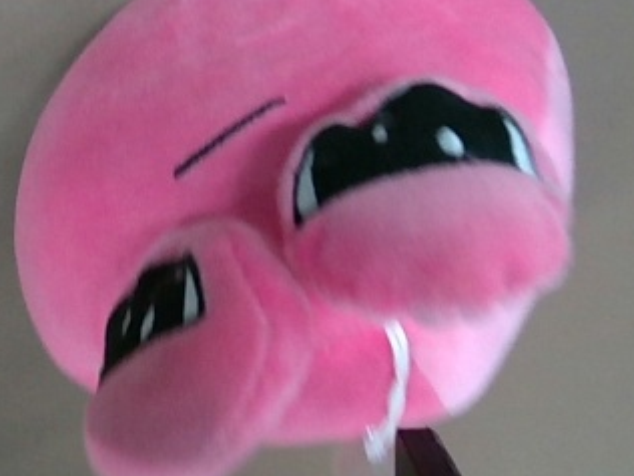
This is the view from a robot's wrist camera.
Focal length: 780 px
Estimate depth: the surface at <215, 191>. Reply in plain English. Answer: Looks like 7.6 inches.
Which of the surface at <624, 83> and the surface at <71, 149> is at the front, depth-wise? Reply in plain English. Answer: I'd say the surface at <71, 149>.
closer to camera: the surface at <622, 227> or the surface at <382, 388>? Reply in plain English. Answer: The surface at <382, 388>, I think.
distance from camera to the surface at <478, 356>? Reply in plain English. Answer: About 8.5 inches from the camera.
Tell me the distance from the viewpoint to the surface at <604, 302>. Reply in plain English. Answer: 14.8 inches from the camera.
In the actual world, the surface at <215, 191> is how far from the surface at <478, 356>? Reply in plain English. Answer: Straight line: 3.2 inches.
